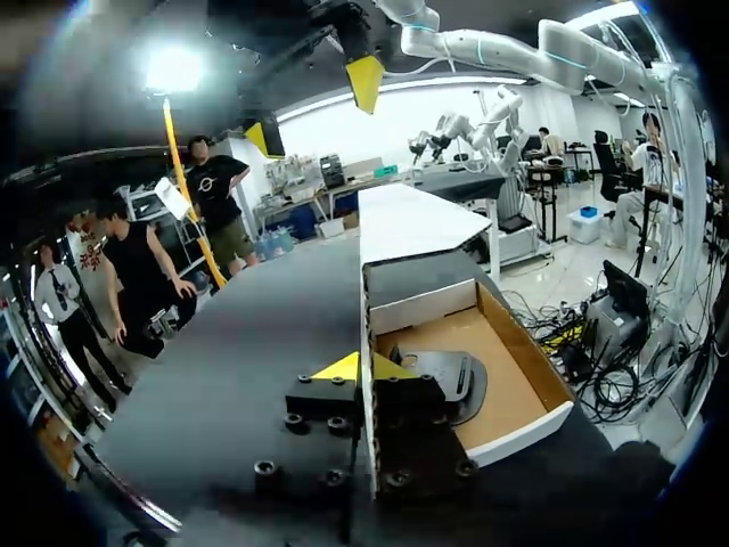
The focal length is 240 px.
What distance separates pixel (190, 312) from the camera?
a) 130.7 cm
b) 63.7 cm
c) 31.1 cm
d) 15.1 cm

a

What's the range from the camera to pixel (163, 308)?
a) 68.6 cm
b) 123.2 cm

b

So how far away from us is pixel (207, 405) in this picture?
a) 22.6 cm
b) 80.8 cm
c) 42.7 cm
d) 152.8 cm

a

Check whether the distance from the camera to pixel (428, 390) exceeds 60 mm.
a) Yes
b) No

a

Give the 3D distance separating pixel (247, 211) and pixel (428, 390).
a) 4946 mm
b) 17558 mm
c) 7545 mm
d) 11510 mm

a

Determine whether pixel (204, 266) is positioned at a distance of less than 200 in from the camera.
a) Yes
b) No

a

